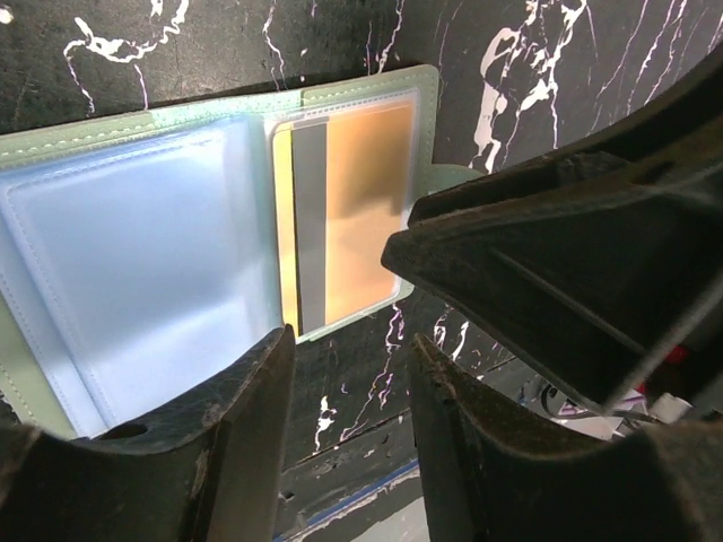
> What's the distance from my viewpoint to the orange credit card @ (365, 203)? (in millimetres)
Approximately 180 mm.
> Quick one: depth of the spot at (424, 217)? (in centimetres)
I'd estimate 17.8 cm.
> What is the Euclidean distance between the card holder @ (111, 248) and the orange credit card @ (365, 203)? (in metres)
Around 0.086 m.
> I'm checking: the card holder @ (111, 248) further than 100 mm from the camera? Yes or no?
yes
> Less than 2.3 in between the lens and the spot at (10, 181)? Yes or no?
no
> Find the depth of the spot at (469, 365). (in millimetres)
323 mm from the camera.
